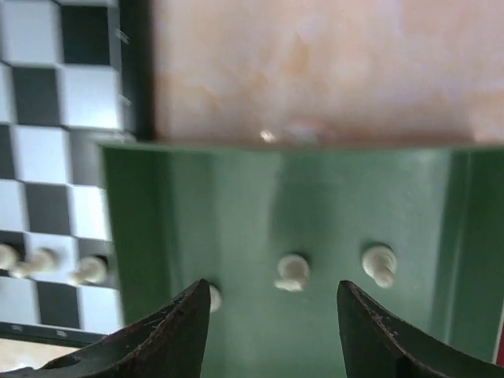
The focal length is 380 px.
In the left-right direction, the green tray at (213,213) is displaced from the claw by 39 millimeters to the left.
Counting only the direction the gripper points, the green tray at (213,213) is ahead of the jaw tips by 79 millimeters.
